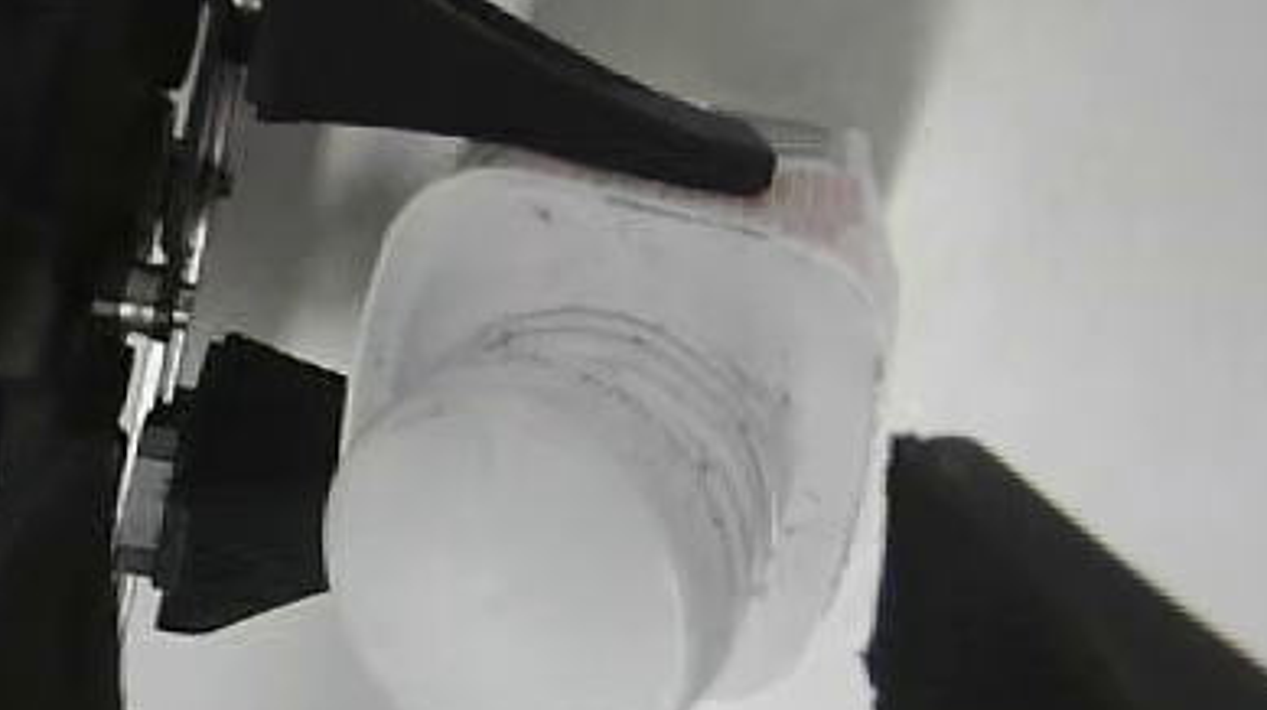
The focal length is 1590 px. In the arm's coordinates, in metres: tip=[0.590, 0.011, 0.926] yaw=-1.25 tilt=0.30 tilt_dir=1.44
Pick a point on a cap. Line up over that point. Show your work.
Cap: at (529, 561)
Going straight down, the gripper lands at: (571, 423)
Gap right in the picture ≈ -0.003 m
Gap up in the picture ≈ -0.012 m
Picture right, in the arm's axes = (cos(yaw), sin(yaw)) = (cos(-1.25), sin(-1.25)) = (0.315, -0.949)
Picture up, in the arm's axes = (-sin(yaw), cos(yaw)) = (0.949, 0.315)
Move = gap right × picture right + gap up × picture up = -0.003 × (0.315, -0.949) + (-0.012) × (0.949, 0.315) = (-0.012, -0.001) m
Target = tip + move = (0.590, 0.011) + (-0.012, -0.001) = (0.578, 0.010) m
Distance to move = √((-0.012)² + (-0.001)²) = 0.012 m
Lined up before moving (within 0.02 m)? 0.012 < 0.02, so yes
